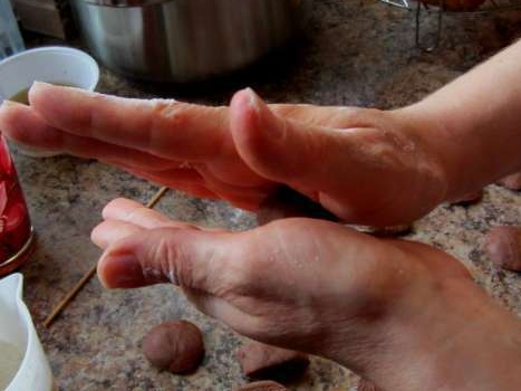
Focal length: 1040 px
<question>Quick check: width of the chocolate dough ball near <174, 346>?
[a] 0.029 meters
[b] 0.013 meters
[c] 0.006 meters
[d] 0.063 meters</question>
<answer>a</answer>
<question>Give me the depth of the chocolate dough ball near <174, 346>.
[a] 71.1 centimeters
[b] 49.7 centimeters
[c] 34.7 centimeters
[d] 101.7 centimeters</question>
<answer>b</answer>
